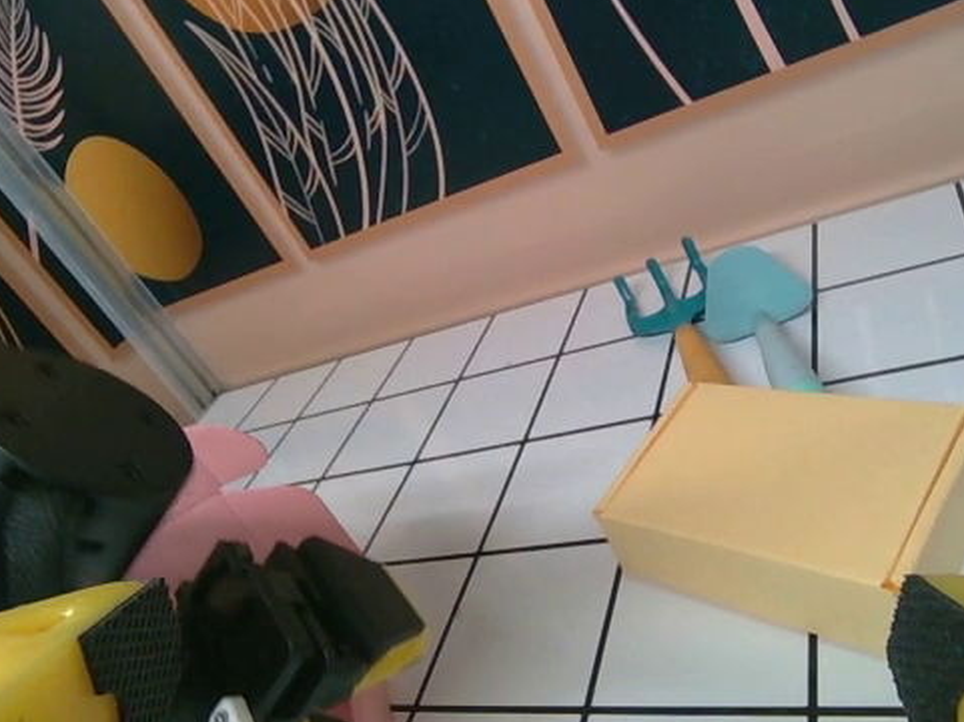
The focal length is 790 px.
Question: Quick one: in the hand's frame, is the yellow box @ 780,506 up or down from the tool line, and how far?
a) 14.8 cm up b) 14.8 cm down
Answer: b

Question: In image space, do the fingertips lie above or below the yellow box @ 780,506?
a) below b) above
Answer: a

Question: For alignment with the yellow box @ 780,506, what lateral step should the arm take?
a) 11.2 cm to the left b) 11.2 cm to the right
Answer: b

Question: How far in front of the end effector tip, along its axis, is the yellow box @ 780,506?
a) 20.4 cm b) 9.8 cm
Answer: a

